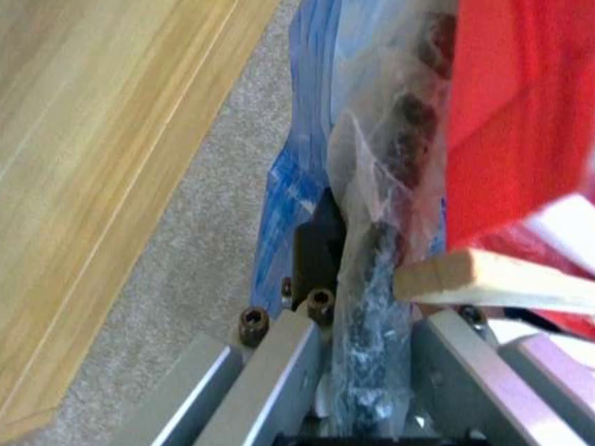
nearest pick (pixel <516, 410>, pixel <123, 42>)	pixel <516, 410>
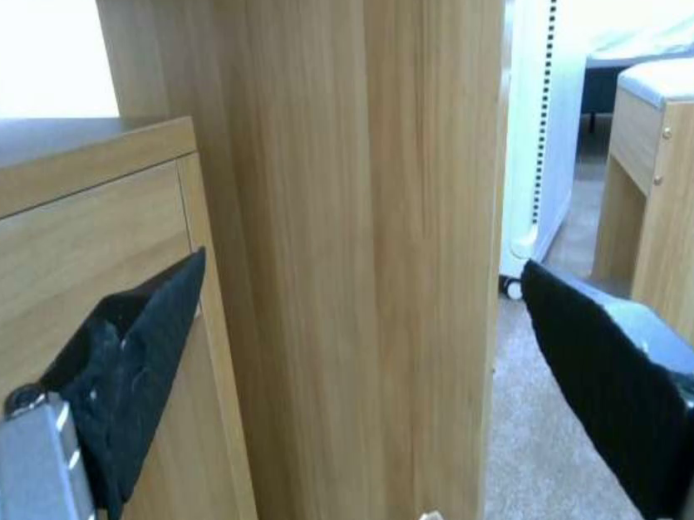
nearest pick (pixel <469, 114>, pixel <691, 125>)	pixel <469, 114>
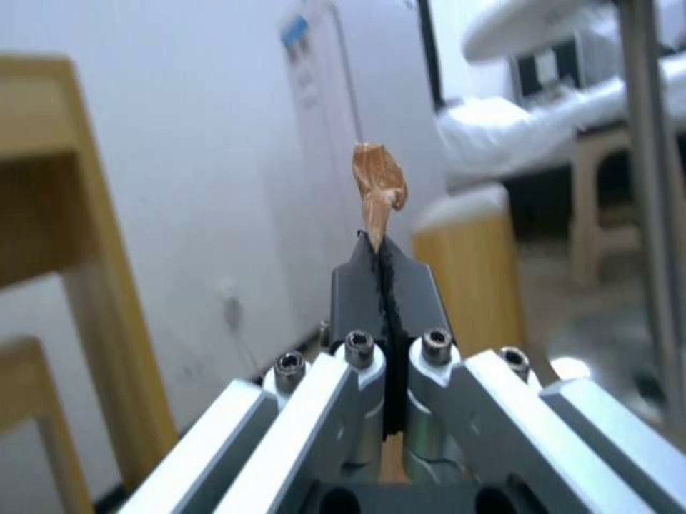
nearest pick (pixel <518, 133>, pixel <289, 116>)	pixel <289, 116>
